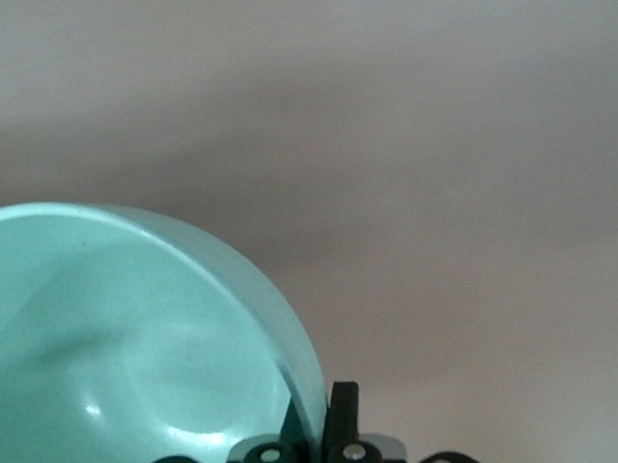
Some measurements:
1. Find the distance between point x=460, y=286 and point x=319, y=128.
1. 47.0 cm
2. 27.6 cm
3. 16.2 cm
3.
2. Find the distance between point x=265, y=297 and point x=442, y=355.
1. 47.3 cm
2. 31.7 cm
2.
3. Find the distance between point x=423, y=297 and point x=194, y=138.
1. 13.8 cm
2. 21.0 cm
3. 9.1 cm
2.
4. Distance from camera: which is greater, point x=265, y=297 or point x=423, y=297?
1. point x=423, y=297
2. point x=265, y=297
1.
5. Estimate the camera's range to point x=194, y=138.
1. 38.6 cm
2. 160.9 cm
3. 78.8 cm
1.
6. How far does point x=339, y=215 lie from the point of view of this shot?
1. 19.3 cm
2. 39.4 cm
2.
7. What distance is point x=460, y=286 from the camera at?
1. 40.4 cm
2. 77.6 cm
1.
